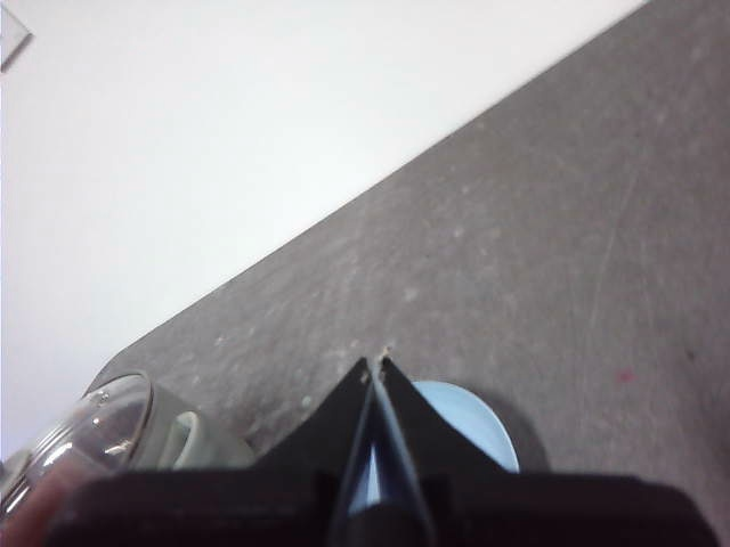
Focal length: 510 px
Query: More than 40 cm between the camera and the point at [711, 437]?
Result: No.
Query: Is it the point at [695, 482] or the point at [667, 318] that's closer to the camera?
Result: It's the point at [695, 482].
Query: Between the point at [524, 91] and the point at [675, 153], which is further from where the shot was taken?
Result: The point at [524, 91].
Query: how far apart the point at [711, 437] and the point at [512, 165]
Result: ~37.7 cm
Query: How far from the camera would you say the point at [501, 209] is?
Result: It's about 52.4 cm away.
